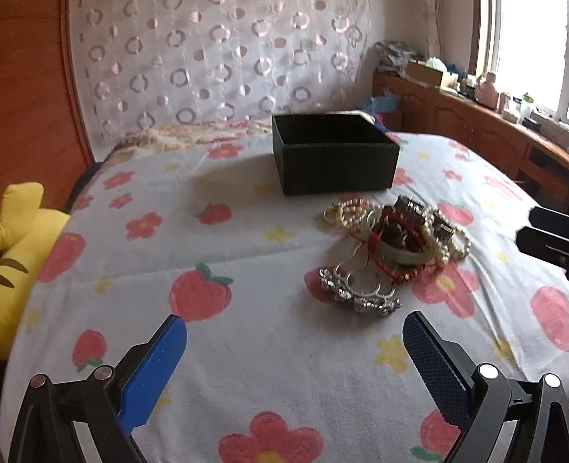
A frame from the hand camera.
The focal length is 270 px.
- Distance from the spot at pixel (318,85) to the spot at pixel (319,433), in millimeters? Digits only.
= 2272
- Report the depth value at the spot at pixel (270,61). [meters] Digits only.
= 1.773
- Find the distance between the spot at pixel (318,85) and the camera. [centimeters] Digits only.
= 195.4
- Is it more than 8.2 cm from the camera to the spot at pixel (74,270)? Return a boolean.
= true
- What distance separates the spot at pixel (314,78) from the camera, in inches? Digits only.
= 75.3
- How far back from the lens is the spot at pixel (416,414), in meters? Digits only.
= 0.114
